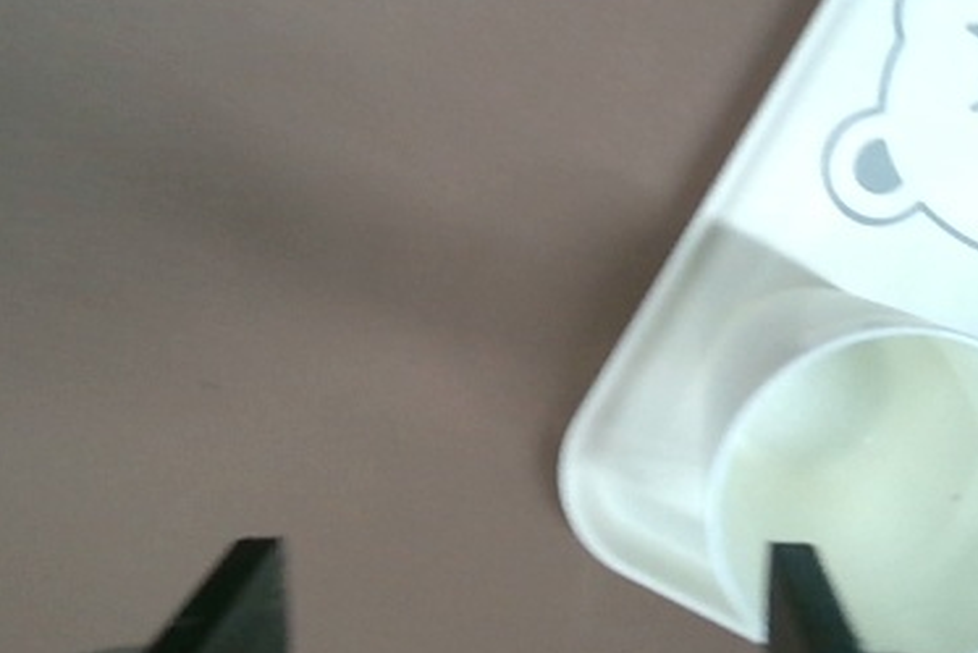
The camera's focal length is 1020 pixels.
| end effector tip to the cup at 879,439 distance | 6 inches |
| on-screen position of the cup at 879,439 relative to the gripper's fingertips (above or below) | above |
